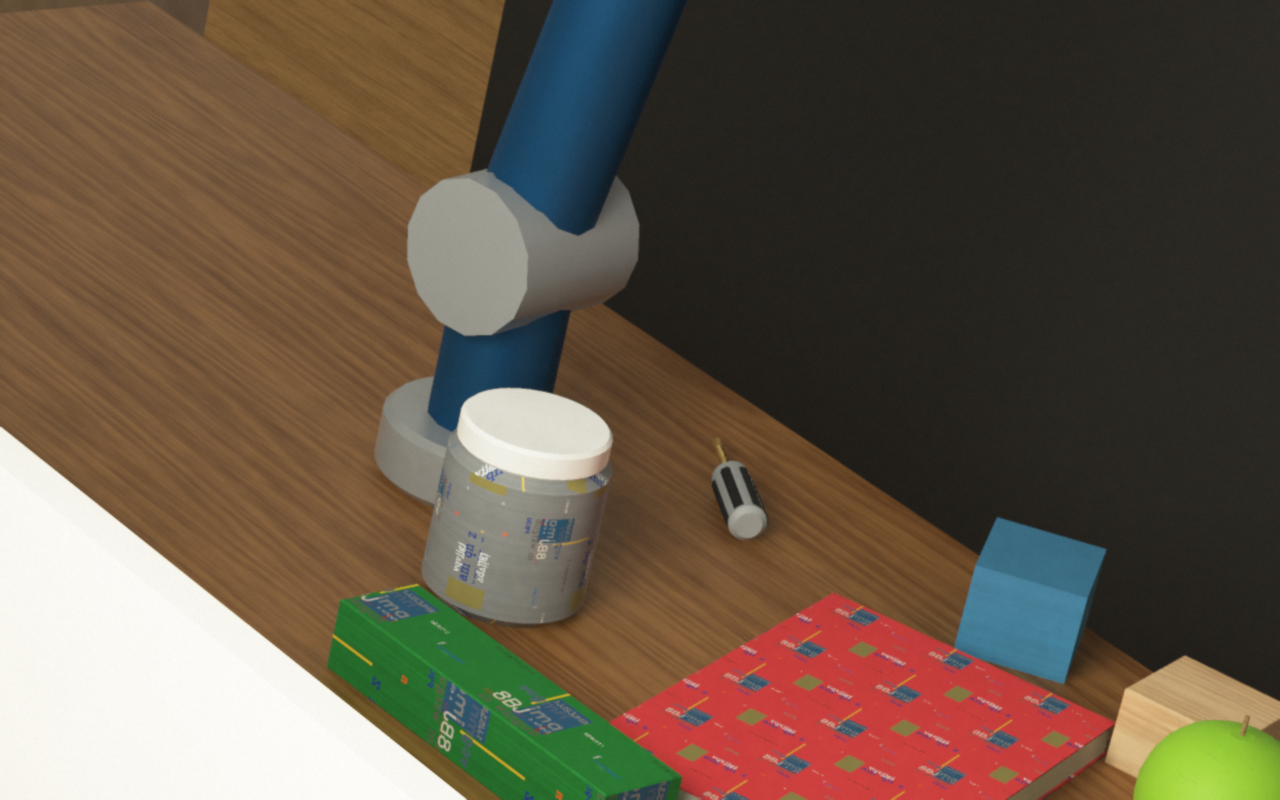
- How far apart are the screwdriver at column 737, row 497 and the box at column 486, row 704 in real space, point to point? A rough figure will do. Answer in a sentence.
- The straight-line distance between the screwdriver at column 737, row 497 and the box at column 486, row 704 is 1 ft.
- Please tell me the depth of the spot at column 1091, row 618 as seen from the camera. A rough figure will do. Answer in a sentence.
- The estimated depth of the spot at column 1091, row 618 from the camera is 10 ft.
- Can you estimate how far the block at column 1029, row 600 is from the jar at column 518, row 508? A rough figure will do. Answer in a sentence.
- The direct distance between the jar at column 518, row 508 and the block at column 1029, row 600 works out to 1 ft.
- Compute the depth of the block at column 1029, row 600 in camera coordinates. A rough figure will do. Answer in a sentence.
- The distance from the camera to the block at column 1029, row 600 is 8 ft.
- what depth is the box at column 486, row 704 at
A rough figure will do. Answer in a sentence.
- The distance between the camera and the box at column 486, row 704 comes out to 7 ft.
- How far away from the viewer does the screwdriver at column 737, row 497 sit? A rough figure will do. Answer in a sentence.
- The distance between the camera and the screwdriver at column 737, row 497 comes out to 8 ft.
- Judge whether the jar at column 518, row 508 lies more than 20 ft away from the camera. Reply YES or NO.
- NO.
